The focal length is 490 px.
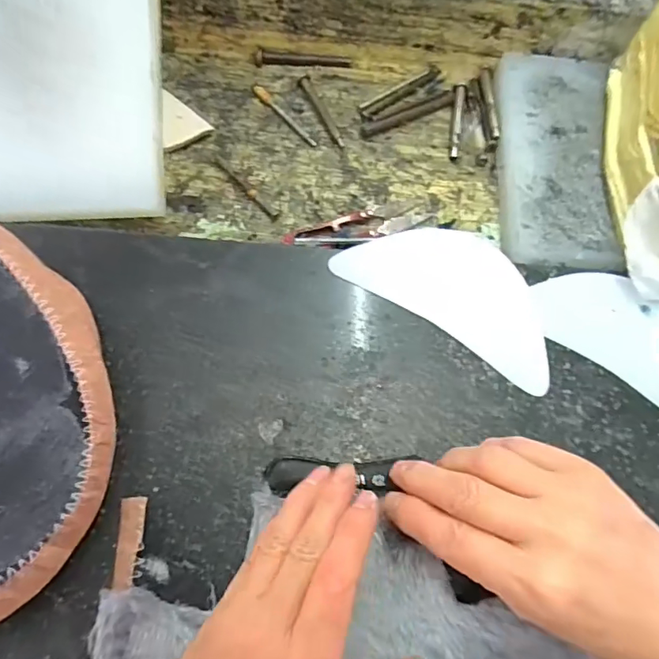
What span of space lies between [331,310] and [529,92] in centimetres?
25.5

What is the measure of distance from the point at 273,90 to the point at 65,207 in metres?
0.194

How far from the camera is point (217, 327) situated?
302 millimetres

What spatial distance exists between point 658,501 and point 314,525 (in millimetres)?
199

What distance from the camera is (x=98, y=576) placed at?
0.801ft

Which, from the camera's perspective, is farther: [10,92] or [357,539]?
[10,92]

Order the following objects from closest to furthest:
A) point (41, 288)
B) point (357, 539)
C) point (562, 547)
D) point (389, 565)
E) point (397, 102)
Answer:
point (562, 547), point (357, 539), point (389, 565), point (41, 288), point (397, 102)

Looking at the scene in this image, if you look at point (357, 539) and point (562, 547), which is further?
point (357, 539)

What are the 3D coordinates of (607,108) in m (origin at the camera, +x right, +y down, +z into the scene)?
(0.218, -0.174, 0.386)

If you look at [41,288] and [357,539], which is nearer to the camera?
[357,539]

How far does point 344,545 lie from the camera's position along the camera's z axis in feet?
0.691

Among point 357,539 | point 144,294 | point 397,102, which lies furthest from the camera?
point 397,102

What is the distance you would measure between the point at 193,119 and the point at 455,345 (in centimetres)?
27.3

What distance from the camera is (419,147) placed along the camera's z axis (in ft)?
1.337

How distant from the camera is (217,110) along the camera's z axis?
0.410 m

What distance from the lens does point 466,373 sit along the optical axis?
0.301m

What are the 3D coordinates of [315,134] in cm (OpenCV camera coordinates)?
(-1.1, -15.9, 40.1)

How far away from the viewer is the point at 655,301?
0.328m

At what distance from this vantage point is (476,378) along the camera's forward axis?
11.82 inches

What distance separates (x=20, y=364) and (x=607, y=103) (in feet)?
1.469

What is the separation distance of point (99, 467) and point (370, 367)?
0.156 metres

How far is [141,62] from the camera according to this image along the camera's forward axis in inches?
13.34

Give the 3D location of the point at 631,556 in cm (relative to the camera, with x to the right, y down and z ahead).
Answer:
(12.1, 9.1, 19.9)
